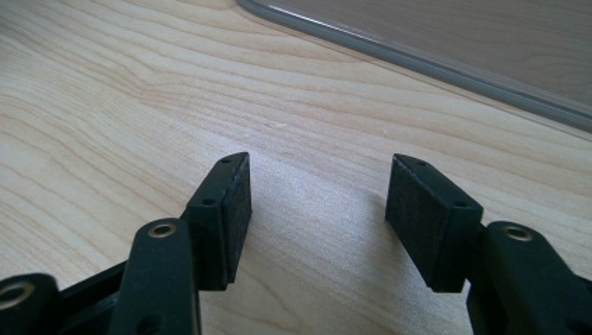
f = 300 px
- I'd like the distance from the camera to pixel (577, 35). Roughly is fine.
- 154 mm.
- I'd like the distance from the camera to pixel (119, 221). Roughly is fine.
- 106 mm.
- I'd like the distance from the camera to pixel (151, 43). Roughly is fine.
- 151 mm.
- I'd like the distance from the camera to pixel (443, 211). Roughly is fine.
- 66 mm.
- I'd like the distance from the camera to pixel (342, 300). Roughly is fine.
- 93 mm.
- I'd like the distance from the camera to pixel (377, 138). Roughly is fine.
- 123 mm.
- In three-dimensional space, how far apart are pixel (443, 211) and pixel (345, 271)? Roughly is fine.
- 43 mm.
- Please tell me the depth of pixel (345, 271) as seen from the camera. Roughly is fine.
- 98 mm.
